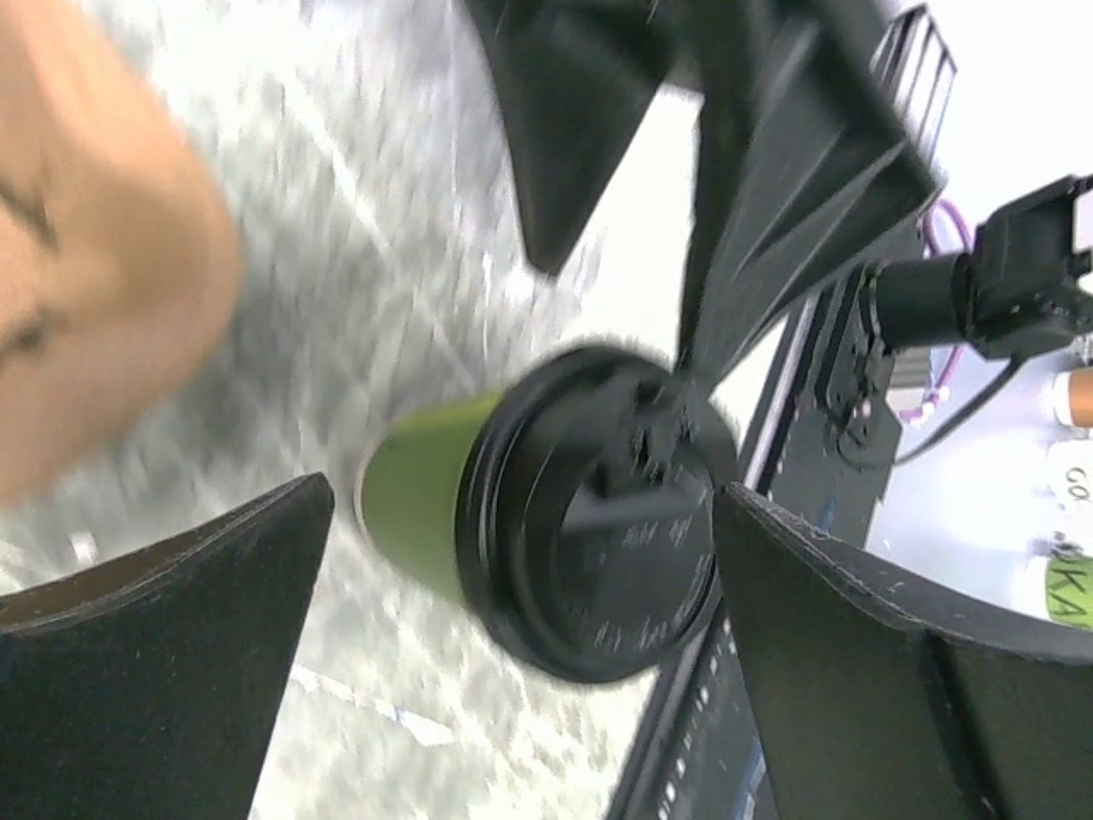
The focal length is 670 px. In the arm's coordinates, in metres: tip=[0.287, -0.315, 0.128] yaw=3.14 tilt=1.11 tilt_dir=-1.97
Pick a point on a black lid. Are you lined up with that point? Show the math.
Black lid: pixel (598, 465)
Going straight down, the gripper lands at: (514, 493)
Gap right in the picture ≈ 0.017 m
Gap up in the picture ≈ 0.007 m
Picture right, in the arm's axes = (cos(yaw), sin(yaw)) = (cos(3.14), sin(3.14)) = (-1.000, 0.002)
Picture up, in the arm's axes = (-sin(yaw), cos(yaw)) = (-0.002, -1.000)
Move = gap right × picture right + gap up × picture up = 0.017 × (-1.000, 0.002) + 0.007 × (-0.002, -1.000) = (-0.017, -0.007) m
New position = tip + move = (0.287, -0.315) + (-0.017, -0.007) = (0.270, -0.322) m
Distance to move = √((-0.017)² + (-0.007)²) = 0.018 m
Lined up (within 0.02 m)? 0.018 < 0.02, so yes
